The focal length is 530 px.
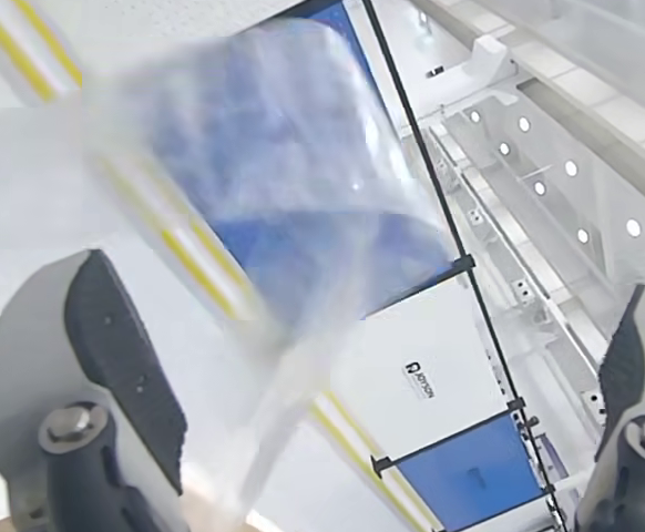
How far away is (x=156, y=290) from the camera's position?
79.57 inches

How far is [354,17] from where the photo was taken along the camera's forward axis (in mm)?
1977

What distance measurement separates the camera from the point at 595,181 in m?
9.265

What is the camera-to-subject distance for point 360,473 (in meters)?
3.527

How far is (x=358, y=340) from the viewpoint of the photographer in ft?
9.875

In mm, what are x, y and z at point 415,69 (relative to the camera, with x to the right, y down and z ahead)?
(1914, -4077, 10808)

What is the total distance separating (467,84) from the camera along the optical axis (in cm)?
1055.4

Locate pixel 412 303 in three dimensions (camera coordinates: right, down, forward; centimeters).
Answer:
(49.6, 20.2, 285.9)

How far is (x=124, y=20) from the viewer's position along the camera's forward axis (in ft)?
6.274

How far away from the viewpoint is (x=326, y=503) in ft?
9.230

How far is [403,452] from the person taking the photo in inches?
149.35
